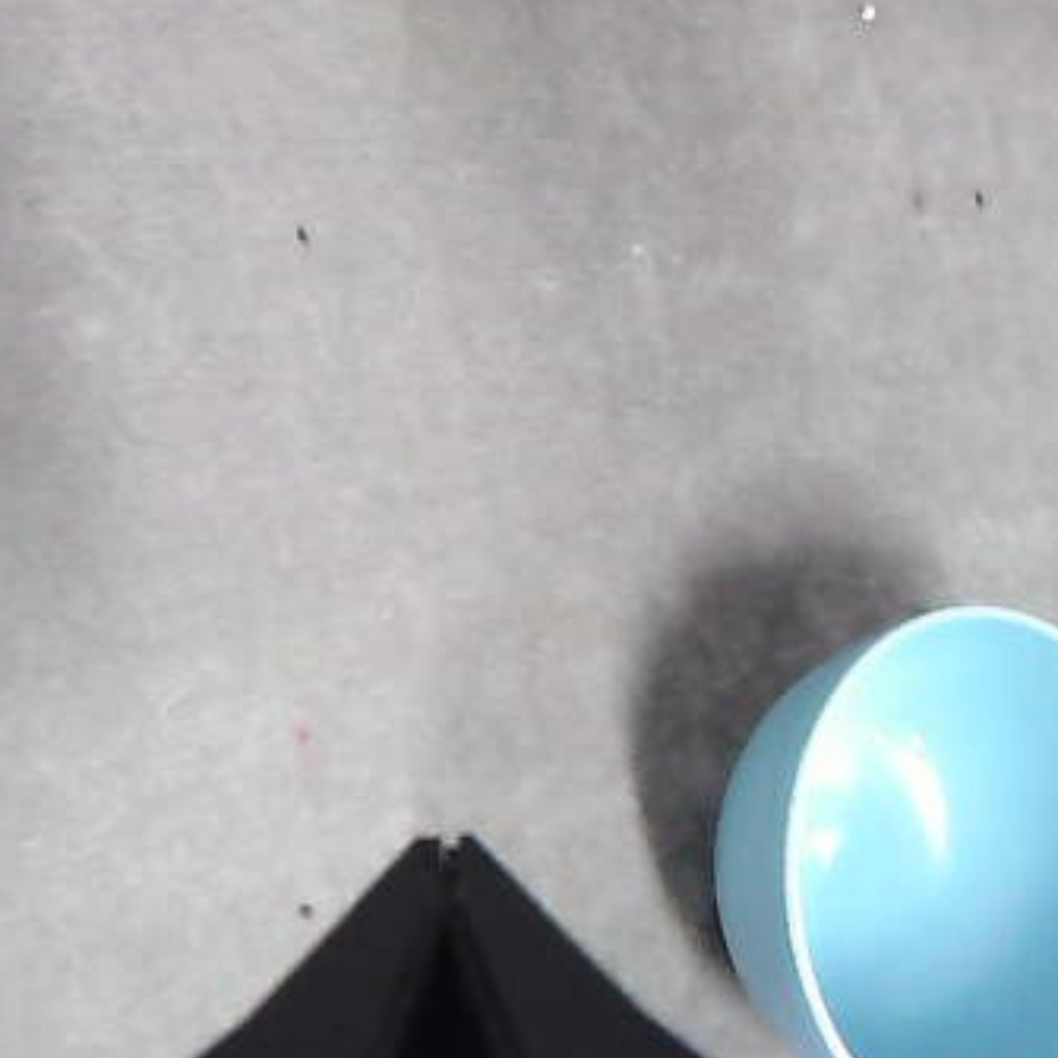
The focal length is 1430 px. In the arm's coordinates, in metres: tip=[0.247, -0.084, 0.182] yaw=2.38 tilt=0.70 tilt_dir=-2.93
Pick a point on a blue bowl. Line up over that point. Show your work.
Blue bowl: pixel (949, 838)
Spot straight below the gripper: (65, 913)
Gap right in the picture ≈ 0.226 m
Gap up in the picture ≈ 0.017 m
Picture right, in the arm's axes = (cos(yaw), sin(yaw)) = (cos(2.38), sin(2.38)) = (-0.724, 0.690)
Picture up, in the arm's axes = (-sin(yaw), cos(yaw)) = (-0.690, -0.724)
Move = gap right × picture right + gap up × picture up = 0.226 × (-0.724, 0.690) + 0.017 × (-0.690, -0.724) = (-0.175, 0.144) m
New position = tip + move = (0.247, -0.084) + (-0.175, 0.144) = (0.072, 0.060) m
Distance to move = √((-0.175)² + 0.144²) = 0.227 m
Lined up before the move (within 0.02 m)? 0.227 ≥ 0.02, so no
